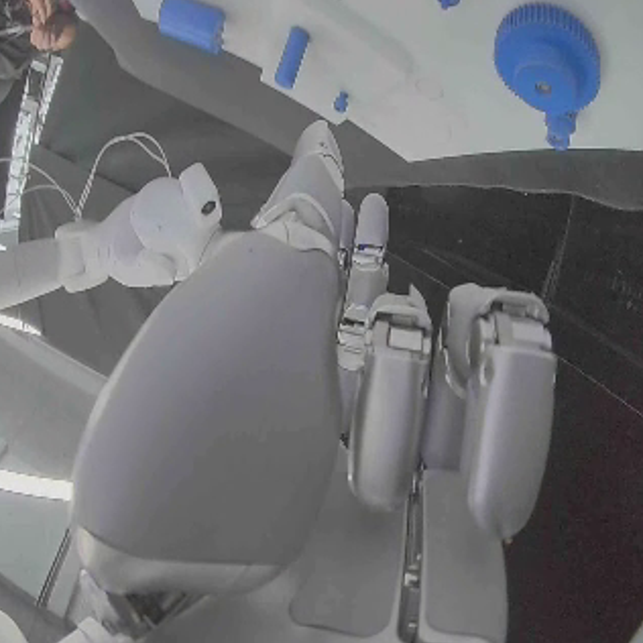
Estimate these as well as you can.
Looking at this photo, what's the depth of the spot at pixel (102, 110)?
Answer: 72.7 cm
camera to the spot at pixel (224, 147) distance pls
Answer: 92.9 cm
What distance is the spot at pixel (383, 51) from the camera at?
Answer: 15.9 cm
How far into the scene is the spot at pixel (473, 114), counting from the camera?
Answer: 19.3 cm
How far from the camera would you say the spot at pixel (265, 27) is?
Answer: 18.1 cm
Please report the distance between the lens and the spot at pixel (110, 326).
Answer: 113.1 cm
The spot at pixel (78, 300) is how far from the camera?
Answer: 101.4 cm
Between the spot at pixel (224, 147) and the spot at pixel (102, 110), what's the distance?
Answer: 55.5 cm
